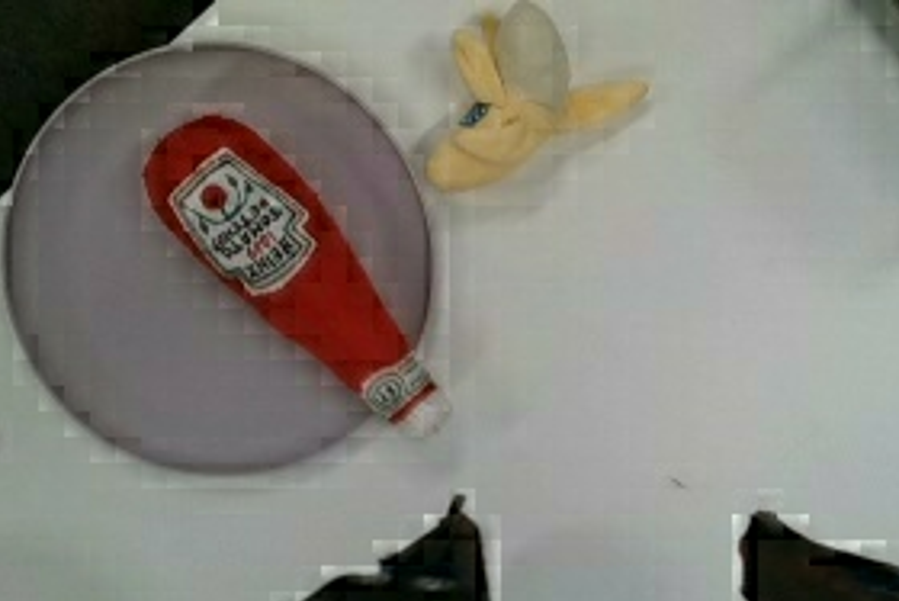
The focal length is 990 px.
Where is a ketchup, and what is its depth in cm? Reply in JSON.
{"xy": [239, 207], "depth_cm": 52.1}
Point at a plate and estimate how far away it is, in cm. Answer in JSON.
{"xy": [158, 358], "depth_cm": 56.8}
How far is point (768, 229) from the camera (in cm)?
59.8
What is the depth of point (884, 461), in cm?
59.7
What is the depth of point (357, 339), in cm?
52.9
